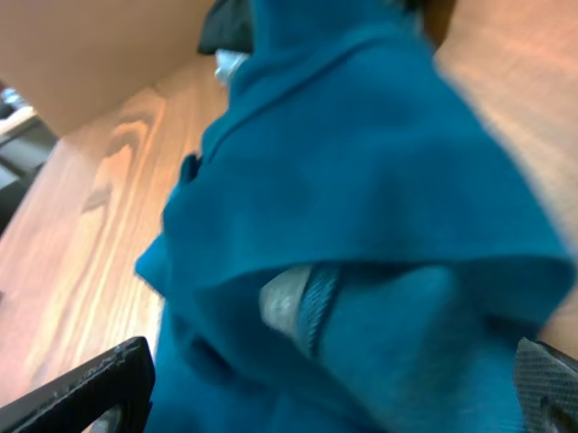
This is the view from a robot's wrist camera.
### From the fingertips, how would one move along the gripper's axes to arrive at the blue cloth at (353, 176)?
right by 0.3 centimetres, up by 3.3 centimetres, forward by 3.9 centimetres

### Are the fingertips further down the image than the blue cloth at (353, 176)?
yes

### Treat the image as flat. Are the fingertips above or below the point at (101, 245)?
below

